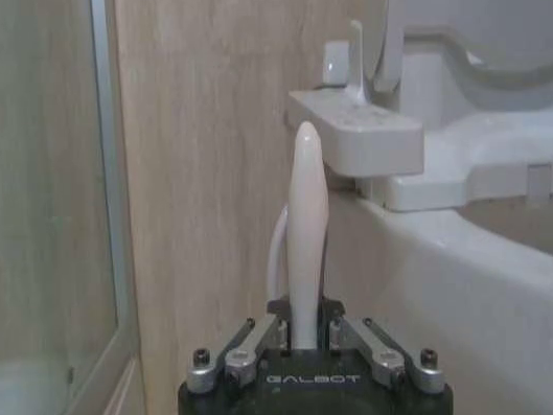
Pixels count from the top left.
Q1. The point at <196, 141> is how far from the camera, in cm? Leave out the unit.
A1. 73.0

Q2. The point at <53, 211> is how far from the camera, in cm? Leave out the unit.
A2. 64.5

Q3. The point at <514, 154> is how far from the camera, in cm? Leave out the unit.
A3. 38.8

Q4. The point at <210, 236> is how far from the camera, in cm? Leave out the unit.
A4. 74.9

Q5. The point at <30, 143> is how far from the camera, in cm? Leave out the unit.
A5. 57.2

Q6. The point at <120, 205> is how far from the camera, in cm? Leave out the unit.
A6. 72.7

